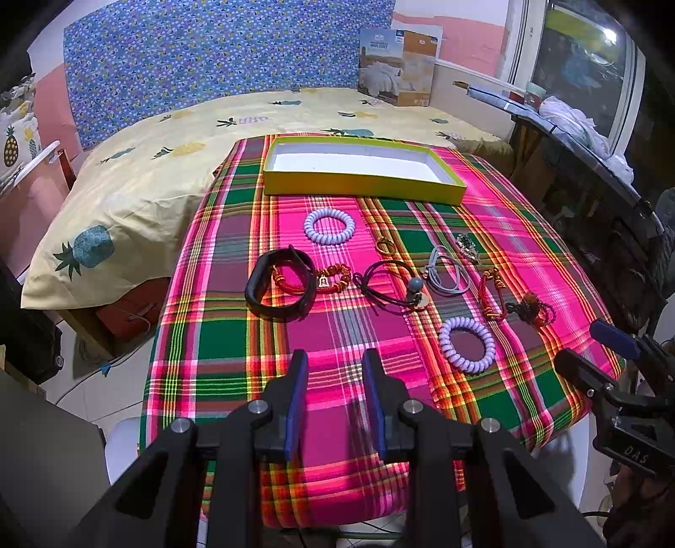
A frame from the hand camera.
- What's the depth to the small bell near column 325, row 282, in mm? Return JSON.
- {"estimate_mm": 225}
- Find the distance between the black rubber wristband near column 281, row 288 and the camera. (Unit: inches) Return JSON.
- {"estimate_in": 8.5}
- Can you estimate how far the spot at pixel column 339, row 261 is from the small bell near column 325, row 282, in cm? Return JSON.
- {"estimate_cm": 3.0}
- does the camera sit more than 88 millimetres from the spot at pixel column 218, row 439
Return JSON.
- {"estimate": false}
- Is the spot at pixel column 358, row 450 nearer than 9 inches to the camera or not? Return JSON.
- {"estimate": true}
